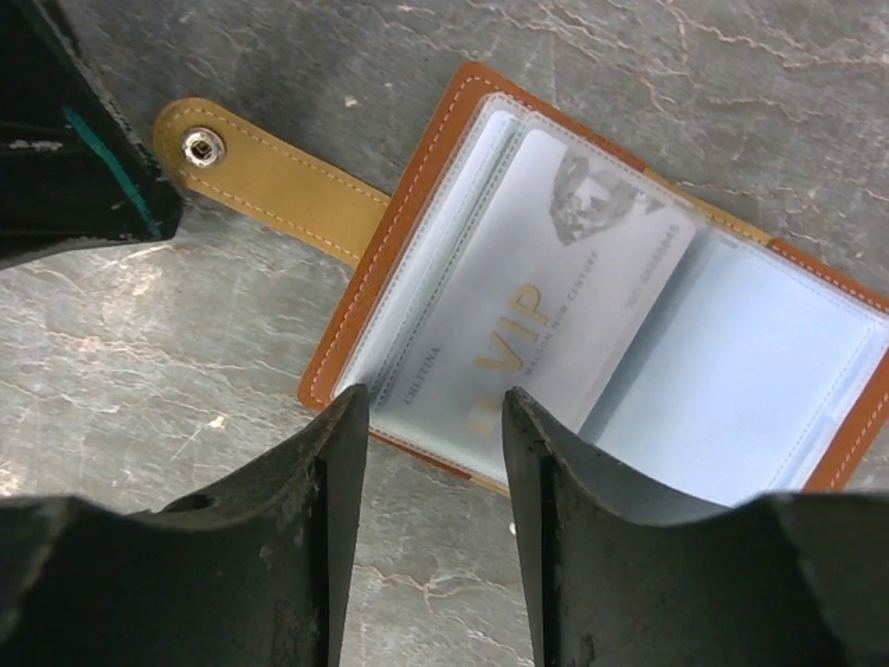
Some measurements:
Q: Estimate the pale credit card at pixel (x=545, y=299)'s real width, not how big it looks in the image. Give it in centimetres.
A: 5.5 cm
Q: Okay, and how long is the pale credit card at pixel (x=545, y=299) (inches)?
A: 3.7 in
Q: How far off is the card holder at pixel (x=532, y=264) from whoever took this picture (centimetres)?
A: 14.7 cm
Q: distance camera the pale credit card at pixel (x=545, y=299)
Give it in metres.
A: 0.149 m
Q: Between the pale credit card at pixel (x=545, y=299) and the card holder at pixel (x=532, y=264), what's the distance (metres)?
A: 0.010 m
